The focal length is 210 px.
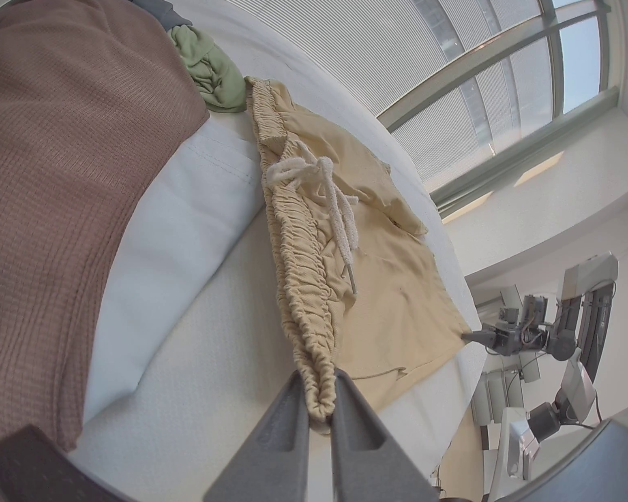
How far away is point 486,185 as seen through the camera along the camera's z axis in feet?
5.28

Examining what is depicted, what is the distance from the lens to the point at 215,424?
0.08 metres

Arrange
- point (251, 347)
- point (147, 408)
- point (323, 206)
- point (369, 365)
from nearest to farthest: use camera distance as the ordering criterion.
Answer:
point (147, 408), point (251, 347), point (323, 206), point (369, 365)

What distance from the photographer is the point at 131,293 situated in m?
0.08

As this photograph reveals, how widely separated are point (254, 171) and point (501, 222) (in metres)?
2.26

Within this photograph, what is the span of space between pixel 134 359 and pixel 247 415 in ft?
0.21

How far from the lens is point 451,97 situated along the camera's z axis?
109.6cm

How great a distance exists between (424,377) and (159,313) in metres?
0.29

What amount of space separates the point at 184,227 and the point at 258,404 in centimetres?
11.1

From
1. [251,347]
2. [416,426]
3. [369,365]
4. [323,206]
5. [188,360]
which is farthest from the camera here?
[416,426]

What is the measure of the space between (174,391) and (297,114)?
0.802 ft

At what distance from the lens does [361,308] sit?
0.19 m

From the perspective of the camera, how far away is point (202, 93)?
16.3cm

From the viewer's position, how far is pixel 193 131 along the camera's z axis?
13.5 cm

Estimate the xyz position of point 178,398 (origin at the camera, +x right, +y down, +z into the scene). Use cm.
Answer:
(-6.5, 7.0, 7.6)

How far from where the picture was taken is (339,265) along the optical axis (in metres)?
0.12

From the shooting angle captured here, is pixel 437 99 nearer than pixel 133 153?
No

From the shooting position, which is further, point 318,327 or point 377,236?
point 377,236

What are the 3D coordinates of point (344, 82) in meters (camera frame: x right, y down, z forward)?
(0.182, -1.027, 1.074)

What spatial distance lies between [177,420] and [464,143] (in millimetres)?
2210

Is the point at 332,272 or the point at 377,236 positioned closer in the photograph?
the point at 332,272

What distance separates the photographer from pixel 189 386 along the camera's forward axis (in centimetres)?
8.2

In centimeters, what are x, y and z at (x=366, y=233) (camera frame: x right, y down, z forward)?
(6.2, -2.1, 24.7)
